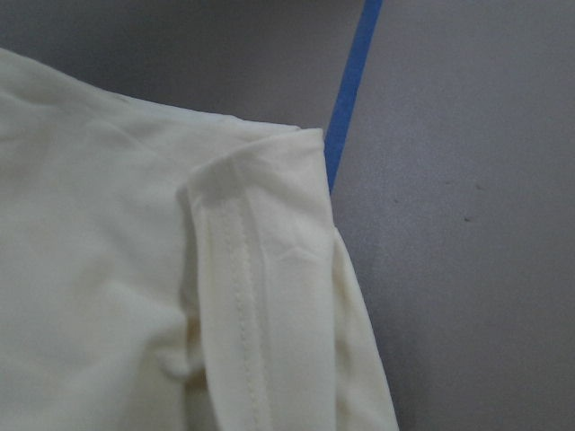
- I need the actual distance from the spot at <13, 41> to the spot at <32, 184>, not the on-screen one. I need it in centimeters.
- Measured point to point, the spot at <13, 41> and the spot at <32, 184> are 8.8 cm apart.
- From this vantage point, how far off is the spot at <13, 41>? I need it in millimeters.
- The camera is separated from the spot at <13, 41> by 201 mm.
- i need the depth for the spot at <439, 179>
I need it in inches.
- The range from the camera to the spot at <439, 179> is 8.4 in.
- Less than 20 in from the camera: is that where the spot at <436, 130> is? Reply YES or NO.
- YES
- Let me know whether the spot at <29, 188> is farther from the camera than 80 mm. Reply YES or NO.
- YES
